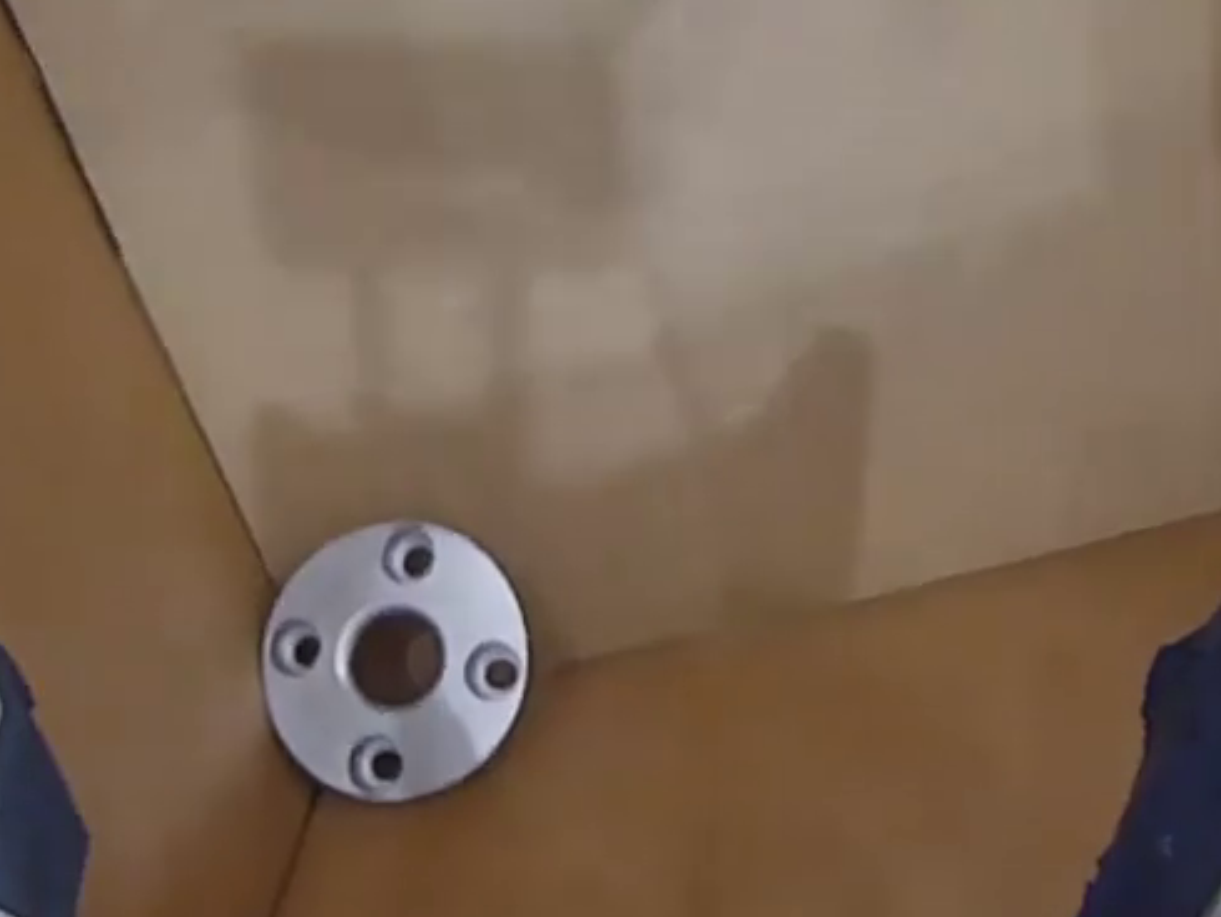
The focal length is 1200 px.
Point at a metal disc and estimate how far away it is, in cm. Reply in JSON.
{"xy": [399, 629], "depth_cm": 25.0}
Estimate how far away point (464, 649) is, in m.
0.242
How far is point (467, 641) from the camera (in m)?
0.242
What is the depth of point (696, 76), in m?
0.212
